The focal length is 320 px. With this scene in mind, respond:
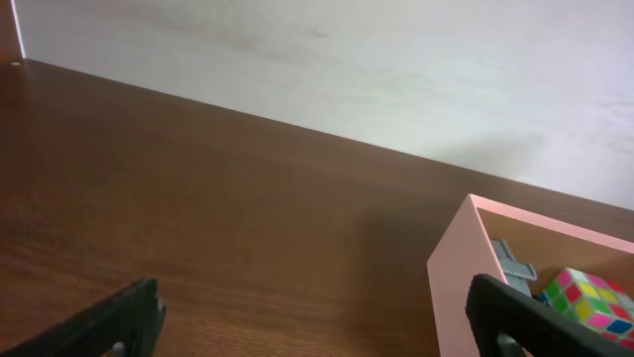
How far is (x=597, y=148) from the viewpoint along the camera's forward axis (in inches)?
23.78

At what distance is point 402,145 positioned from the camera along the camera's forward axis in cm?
62.7

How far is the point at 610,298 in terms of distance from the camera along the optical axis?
0.292 m

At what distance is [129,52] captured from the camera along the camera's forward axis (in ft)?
1.880

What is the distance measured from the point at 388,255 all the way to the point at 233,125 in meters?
0.346

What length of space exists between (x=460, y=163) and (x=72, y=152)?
634mm

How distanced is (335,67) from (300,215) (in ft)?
0.978

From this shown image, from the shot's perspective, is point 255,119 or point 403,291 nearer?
point 403,291

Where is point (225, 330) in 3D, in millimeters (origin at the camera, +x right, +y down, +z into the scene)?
(-74, 120, 254)

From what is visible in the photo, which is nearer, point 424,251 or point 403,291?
point 403,291

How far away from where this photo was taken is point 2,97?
462 mm

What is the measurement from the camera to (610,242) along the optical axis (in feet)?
1.065

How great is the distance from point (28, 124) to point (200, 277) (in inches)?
13.75

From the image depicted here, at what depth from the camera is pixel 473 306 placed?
93 mm

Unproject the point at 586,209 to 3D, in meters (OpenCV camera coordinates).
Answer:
(0.511, 0.058, 0.606)

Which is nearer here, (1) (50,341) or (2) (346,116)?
(1) (50,341)

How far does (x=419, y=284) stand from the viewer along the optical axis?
34.5 cm
